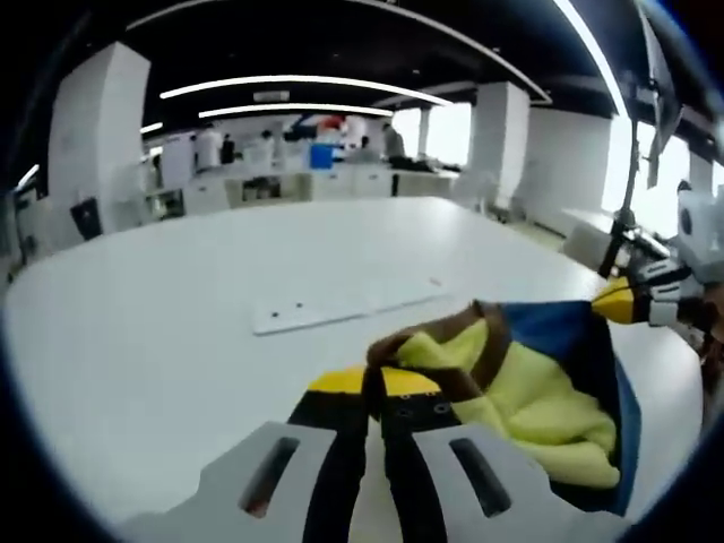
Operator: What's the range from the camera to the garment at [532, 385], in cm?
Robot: 12.9 cm
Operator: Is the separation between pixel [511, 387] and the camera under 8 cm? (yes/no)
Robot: no
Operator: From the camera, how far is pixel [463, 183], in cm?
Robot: 224.8 cm
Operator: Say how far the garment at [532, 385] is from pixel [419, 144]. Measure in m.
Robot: 6.366 m
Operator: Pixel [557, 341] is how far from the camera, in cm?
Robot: 14.8 cm
